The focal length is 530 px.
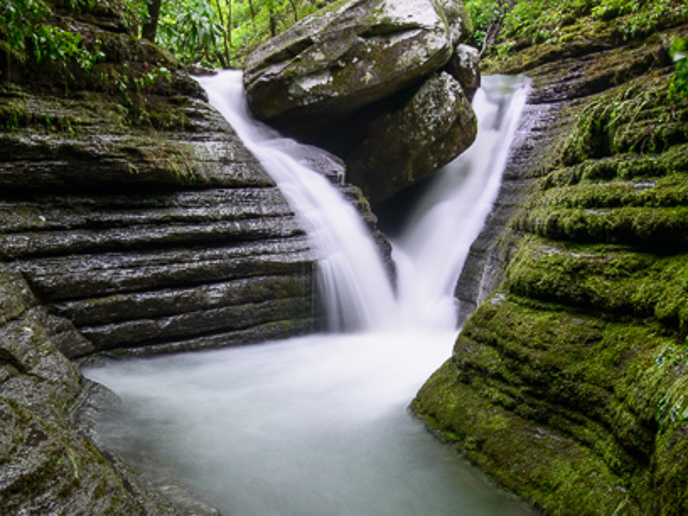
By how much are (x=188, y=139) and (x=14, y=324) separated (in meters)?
3.86

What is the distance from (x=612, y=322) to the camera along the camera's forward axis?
3.89m

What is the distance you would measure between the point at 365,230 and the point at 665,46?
5748 millimetres

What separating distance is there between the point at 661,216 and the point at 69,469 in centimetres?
440

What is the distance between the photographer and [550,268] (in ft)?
14.9

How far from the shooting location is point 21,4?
19.8ft

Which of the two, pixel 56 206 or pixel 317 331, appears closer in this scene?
pixel 56 206

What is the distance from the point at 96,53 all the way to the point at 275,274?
4.01m

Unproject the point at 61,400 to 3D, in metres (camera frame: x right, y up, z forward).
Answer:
(-2.56, -1.30, 4.92)

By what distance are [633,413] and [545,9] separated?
12869 mm

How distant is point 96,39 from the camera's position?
7697mm

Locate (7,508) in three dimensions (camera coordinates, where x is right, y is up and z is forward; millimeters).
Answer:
(-1759, -1313, 2844)

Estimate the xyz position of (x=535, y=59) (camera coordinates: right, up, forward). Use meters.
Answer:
(4.57, 4.72, 12.48)

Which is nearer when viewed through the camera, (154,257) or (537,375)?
(537,375)

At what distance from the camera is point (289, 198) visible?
9.05 m

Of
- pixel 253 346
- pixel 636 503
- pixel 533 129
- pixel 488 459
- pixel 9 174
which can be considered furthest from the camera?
pixel 533 129

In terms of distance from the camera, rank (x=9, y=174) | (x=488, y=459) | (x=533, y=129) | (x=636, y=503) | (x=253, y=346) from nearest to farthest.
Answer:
(x=636, y=503) → (x=488, y=459) → (x=9, y=174) → (x=253, y=346) → (x=533, y=129)

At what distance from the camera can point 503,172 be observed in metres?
11.1

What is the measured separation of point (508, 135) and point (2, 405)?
10710mm

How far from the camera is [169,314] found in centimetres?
721

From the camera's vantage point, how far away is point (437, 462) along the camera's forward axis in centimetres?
422

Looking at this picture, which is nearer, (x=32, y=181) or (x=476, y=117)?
(x=32, y=181)

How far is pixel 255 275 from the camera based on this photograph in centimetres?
797
